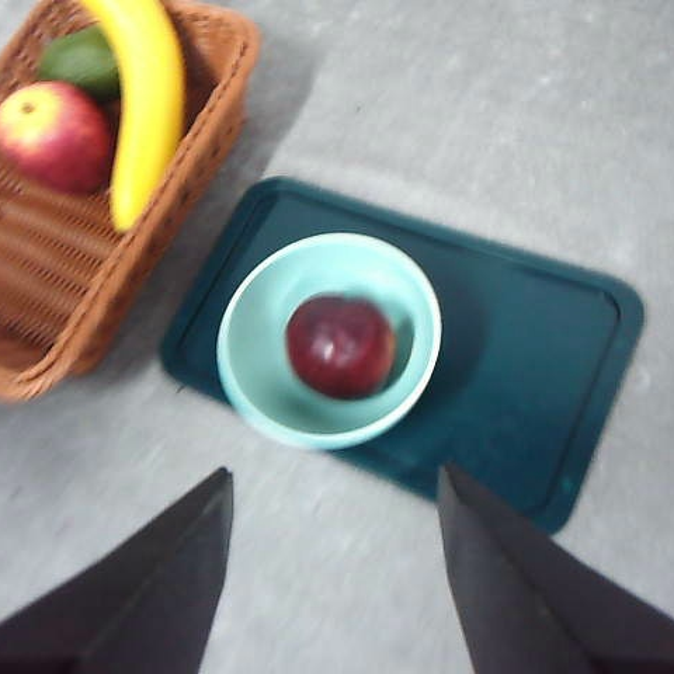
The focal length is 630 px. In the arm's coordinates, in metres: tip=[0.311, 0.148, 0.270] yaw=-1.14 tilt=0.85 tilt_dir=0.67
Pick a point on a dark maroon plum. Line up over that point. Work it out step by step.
Dark maroon plum: at (343, 347)
Where the gripper would land: (450, 585)
Offset right in the picture ~ -0.041 m
Offset up in the picture ~ 0.111 m
Picture right, in the arm's axes = (cos(yaw), sin(yaw)) = (cos(-1.14), sin(-1.14)) = (0.418, -0.909)
Picture up, in the arm's axes = (-sin(yaw), cos(yaw)) = (0.909, 0.418)
Move = offset right * picture right + offset up * picture up = -0.041 * (0.418, -0.909) + 0.111 * (0.909, 0.418) = (0.084, 0.084) m
New position = tip + move = (0.311, 0.148) + (0.084, 0.084) = (0.395, 0.232) m
Distance to move = sqrt(0.084**2 + 0.084**2) = 0.119 m
Lined up before moving (within 0.02 m)? 0.119 >= 0.02, so no
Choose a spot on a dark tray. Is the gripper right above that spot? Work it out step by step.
Dark tray: at (532, 395)
Where the gripper would land: (450, 585)
Offset right in the picture ~ 0.054 m
Offset up in the picture ~ 0.099 m
Picture right, in the arm's axes = (cos(yaw), sin(yaw)) = (cos(-1.14), sin(-1.14)) = (0.418, -0.909)
Picture up, in the arm's axes = (-sin(yaw), cos(yaw)) = (0.909, 0.418)
Move = offset right * picture right + offset up * picture up = 0.054 * (0.418, -0.909) + 0.099 * (0.909, 0.418) = (0.113, -0.008) m
New position = tip + move = (0.311, 0.148) + (0.113, -0.008) = (0.424, 0.140) m
Distance to move = sqrt(0.113**2 + (-0.008)**2) = 0.113 m
Lined up (within 0.02 m)? 0.113 >= 0.02, so no
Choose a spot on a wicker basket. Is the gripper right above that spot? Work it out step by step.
Wicker basket: at (0, 281)
Where the gripper would land: (450, 585)
Offset right in the picture ~ -0.303 m
Offset up in the picture ~ 0.206 m
Picture right, in the arm's axes = (cos(yaw), sin(yaw)) = (cos(-1.14), sin(-1.14)) = (0.418, -0.909)
Picture up, in the arm's axes = (-sin(yaw), cos(yaw)) = (0.909, 0.418)
Move = offset right * picture right + offset up * picture up = -0.303 * (0.418, -0.909) + 0.206 * (0.909, 0.418) = (0.061, 0.362) m
New position = tip + move = (0.311, 0.148) + (0.061, 0.362) = (0.372, 0.510) m
Distance to move = sqrt(0.061**2 + 0.362**2) = 0.367 m
Lined up (within 0.02 m)? 0.367 >= 0.02, so no
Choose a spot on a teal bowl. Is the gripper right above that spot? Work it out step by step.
Teal bowl: at (261, 368)
Where the gripper would land: (450, 585)
Offset right in the picture ~ -0.096 m
Offset up in the picture ~ 0.115 m
Picture right, in the arm's axes = (cos(yaw), sin(yaw)) = (cos(-1.14), sin(-1.14)) = (0.418, -0.909)
Picture up, in the arm's axes = (-sin(yaw), cos(yaw)) = (0.909, 0.418)
Move = offset right * picture right + offset up * picture up = -0.096 * (0.418, -0.909) + 0.115 * (0.909, 0.418) = (0.064, 0.135) m
New position = tip + move = (0.311, 0.148) + (0.064, 0.135) = (0.375, 0.283) m
Distance to move = sqrt(0.064**2 + 0.135**2) = 0.149 m
Lined up (within 0.02 m)? 0.149 >= 0.02, so no
